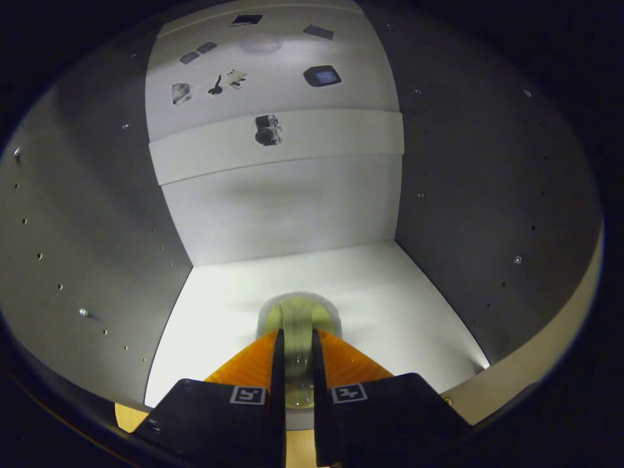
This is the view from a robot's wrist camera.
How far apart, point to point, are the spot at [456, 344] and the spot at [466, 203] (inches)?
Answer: 6.6
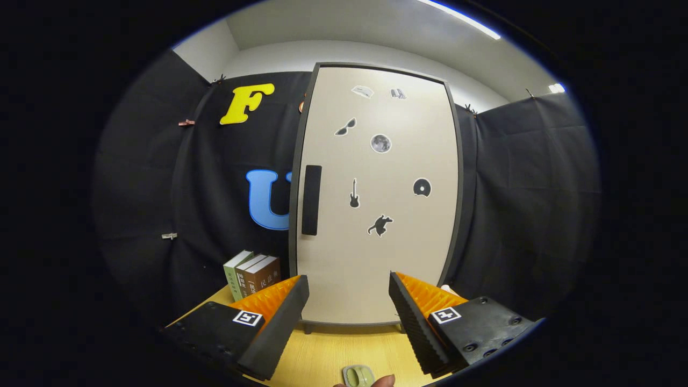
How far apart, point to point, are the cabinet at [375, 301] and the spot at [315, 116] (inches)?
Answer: 19.1
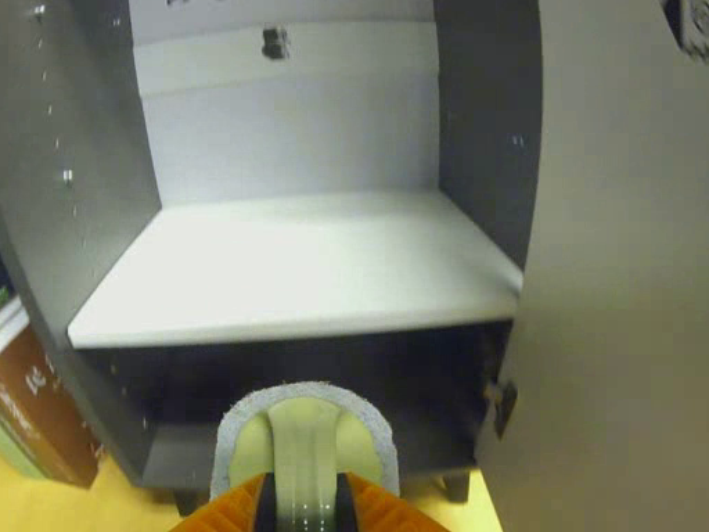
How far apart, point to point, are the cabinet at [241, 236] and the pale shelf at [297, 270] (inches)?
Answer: 4.0
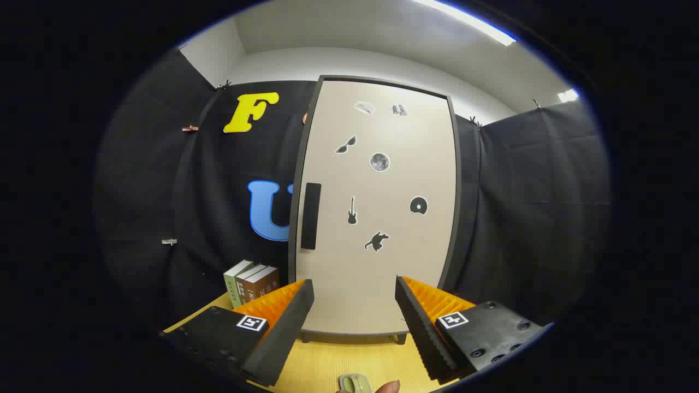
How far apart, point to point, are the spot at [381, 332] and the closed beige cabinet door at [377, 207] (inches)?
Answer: 15.6
